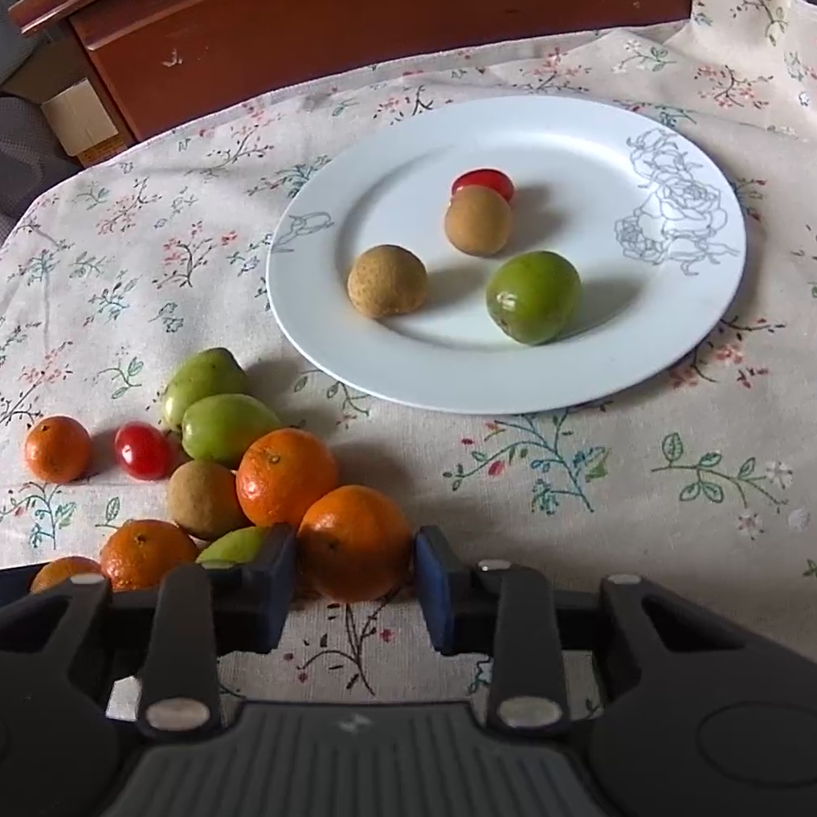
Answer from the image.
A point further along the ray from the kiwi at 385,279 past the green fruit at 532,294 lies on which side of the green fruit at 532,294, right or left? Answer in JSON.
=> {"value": "right"}
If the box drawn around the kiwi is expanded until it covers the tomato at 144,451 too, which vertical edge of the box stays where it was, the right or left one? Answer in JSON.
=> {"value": "right"}
